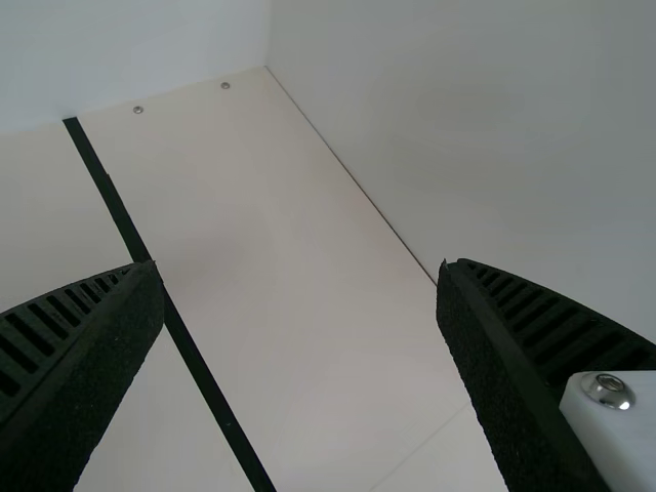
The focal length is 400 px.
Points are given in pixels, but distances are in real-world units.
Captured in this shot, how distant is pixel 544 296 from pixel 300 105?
0.616 meters

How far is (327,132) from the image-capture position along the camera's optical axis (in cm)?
62.1

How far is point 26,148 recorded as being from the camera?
0.524 m

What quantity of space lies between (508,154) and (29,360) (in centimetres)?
39.3

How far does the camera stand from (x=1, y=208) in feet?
1.572

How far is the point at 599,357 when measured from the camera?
7.3 centimetres

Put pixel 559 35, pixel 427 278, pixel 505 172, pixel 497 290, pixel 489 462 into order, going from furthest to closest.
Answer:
pixel 427 278 → pixel 489 462 → pixel 505 172 → pixel 559 35 → pixel 497 290

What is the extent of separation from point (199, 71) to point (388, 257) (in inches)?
16.18

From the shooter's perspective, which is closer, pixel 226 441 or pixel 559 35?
pixel 559 35

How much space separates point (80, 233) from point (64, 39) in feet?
0.764

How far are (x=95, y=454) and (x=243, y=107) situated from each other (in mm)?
497

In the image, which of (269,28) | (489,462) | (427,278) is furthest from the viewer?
(269,28)

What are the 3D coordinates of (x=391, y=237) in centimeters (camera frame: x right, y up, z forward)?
(8.8, 1.1, 57.1)

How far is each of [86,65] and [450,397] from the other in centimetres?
62.0

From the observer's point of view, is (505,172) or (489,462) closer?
(505,172)

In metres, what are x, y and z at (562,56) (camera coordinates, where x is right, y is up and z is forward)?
(0.178, 0.144, 0.304)

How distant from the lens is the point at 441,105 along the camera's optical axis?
16.49 inches

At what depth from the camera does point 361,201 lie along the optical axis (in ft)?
1.938

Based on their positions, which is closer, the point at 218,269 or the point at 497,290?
the point at 497,290

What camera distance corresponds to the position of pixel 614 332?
3.00 inches

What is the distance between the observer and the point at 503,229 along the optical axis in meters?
0.420

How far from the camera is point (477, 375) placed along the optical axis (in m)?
0.087

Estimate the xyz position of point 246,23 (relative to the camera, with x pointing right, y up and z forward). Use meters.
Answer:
(-0.124, 0.335, 0.603)
